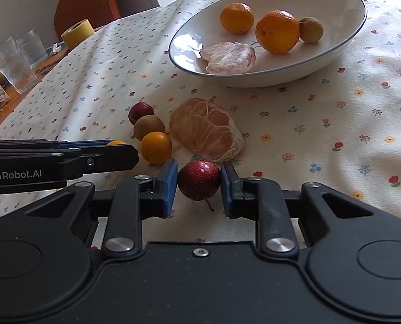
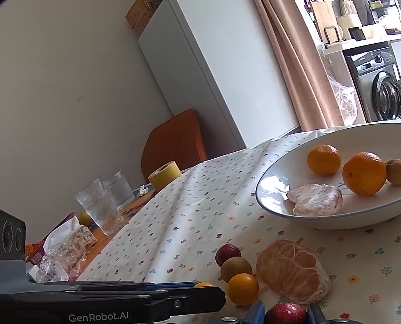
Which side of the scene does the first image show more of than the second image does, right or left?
right

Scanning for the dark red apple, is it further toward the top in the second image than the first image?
no

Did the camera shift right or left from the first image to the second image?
left

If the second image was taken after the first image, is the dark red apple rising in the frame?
no

